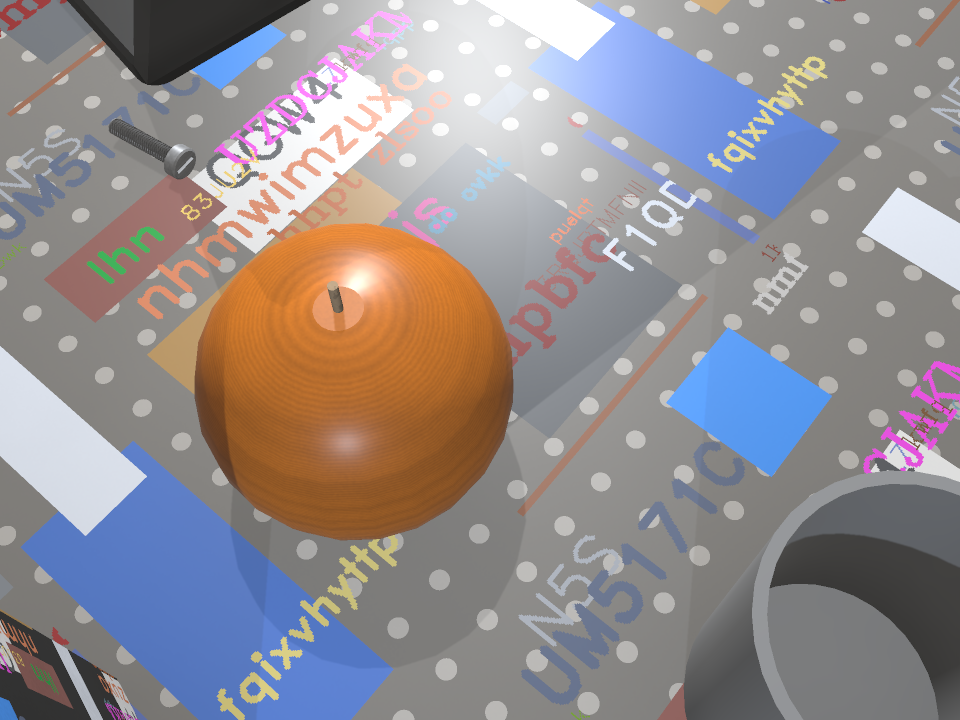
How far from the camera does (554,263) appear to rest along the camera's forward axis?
34.1cm

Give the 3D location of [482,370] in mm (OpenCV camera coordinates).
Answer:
(1, 3, 255)

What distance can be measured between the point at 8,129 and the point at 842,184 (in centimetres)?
29.0

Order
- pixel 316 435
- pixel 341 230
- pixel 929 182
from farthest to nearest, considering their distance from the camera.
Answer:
pixel 929 182 → pixel 341 230 → pixel 316 435

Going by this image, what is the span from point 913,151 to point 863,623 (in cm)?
16.9

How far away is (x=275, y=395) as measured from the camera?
0.241m

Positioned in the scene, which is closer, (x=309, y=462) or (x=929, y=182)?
(x=309, y=462)

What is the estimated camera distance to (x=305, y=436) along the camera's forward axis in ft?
0.790

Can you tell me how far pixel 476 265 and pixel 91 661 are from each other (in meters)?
0.164

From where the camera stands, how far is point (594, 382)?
32.2cm

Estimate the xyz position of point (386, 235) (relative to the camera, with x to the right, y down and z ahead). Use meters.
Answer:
(-0.024, -0.031, 0.263)

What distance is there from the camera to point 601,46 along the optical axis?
0.384 metres

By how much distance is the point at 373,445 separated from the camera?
9.51 inches

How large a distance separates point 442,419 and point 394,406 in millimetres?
13

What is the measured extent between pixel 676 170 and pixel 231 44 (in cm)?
16.8

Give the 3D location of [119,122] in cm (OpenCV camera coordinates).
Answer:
(-12.3, -8.1, 35.9)

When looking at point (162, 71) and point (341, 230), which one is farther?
point (162, 71)

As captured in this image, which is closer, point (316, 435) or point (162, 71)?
point (316, 435)

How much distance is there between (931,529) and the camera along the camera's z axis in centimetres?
23.6

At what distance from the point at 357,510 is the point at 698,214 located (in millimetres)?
165

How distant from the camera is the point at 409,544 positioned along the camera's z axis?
0.298 metres

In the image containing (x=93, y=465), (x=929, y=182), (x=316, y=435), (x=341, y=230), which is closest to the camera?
(x=316, y=435)

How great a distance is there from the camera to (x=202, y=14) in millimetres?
335
